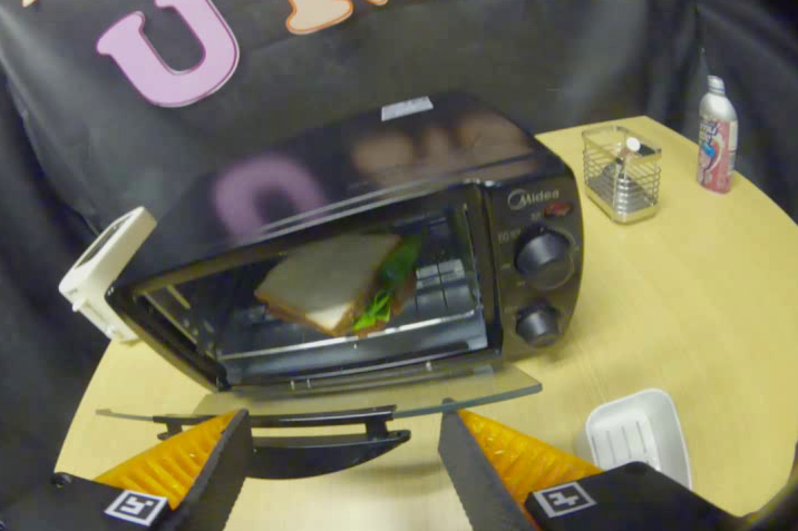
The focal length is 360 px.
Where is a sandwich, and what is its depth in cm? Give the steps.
Location: (338, 285)
Endpoints: (260, 284), (415, 284)
Apparent size = 415 - 260 = 155 px
Physical size ≈ 13.8 cm
Distance = focal length × physical size / apparent size = 360 × 13.8 / 155 = 32.1 cm
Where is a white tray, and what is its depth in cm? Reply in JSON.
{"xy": [635, 430], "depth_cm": 19.0}
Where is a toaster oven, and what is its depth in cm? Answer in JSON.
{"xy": [427, 170], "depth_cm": 20.7}
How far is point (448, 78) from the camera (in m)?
0.540
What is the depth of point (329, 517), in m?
0.235
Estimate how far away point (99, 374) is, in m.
0.495
